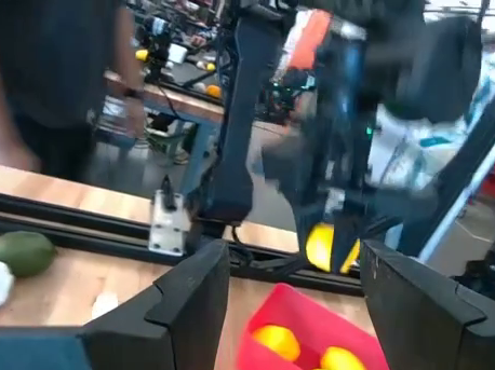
the green fruit left-right offset from the jaws - 30 cm to the left.
fingertip approach offset of the green fruit - 27 cm.
end-effector offset to the lemon at pixel (272, 336) - 0 cm to the left / 26 cm down / 25 cm forward.
